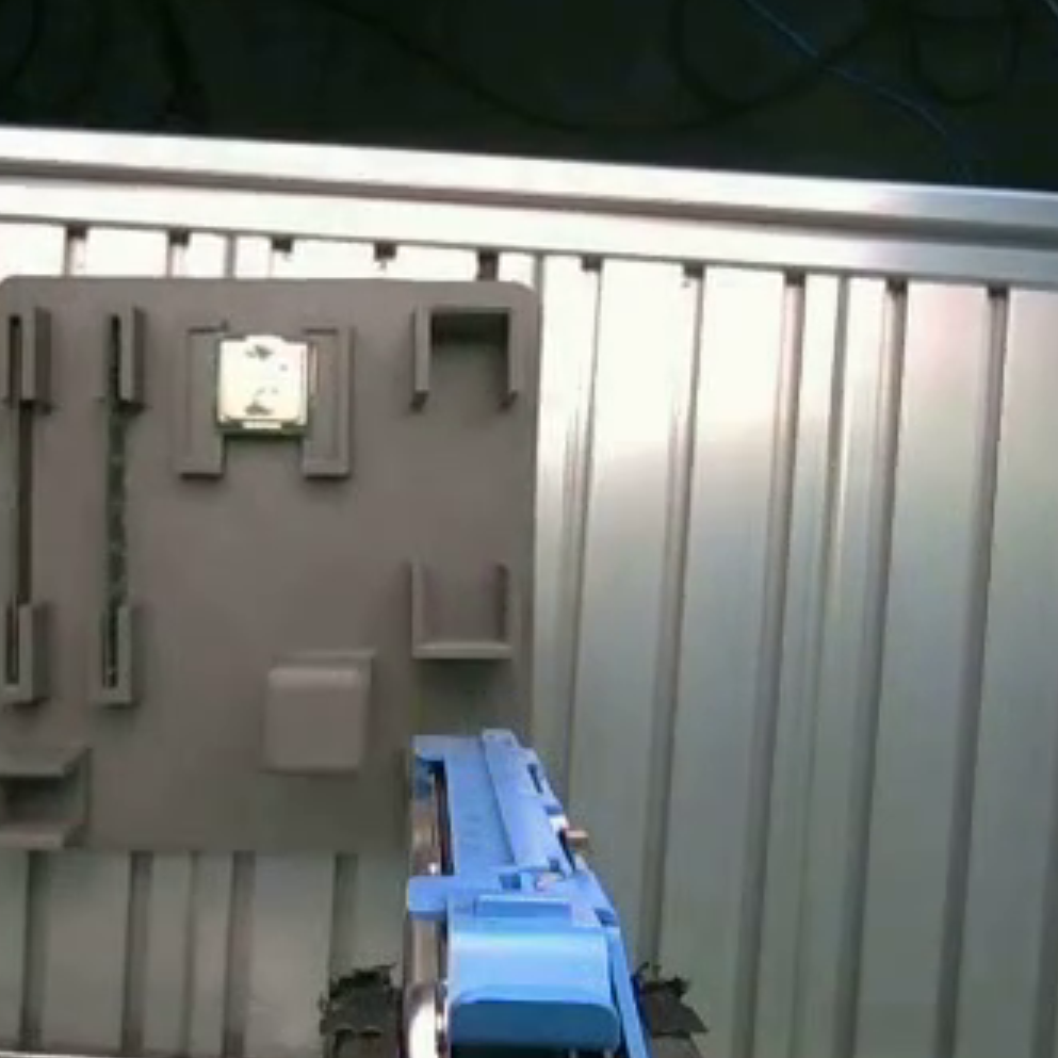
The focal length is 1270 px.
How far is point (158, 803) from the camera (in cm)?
48.2
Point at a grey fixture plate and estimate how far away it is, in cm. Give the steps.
Location: (263, 560)
Edge pixels: (255, 855), (266, 280)
Size in the image = sqrt((266 - 255)**2 + (855 - 280)**2) = 575 px
Actual size ~ 21.8 cm
Depth = focal length * actual size / size in the image = 1270 * 21.8 / 575 = 48.1 cm
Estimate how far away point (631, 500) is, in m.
0.490
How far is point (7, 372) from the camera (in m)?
0.457
